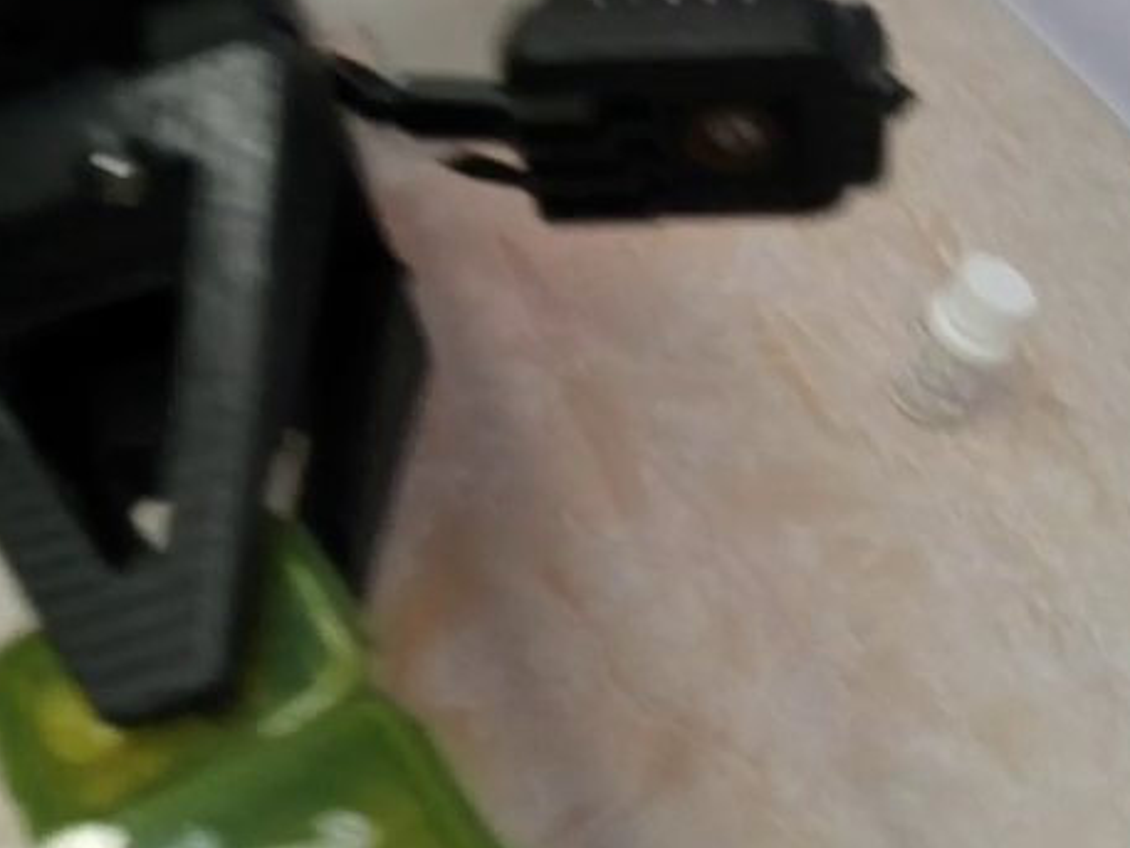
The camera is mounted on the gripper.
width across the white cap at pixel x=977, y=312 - 2.9cm
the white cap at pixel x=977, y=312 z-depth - 41.6cm
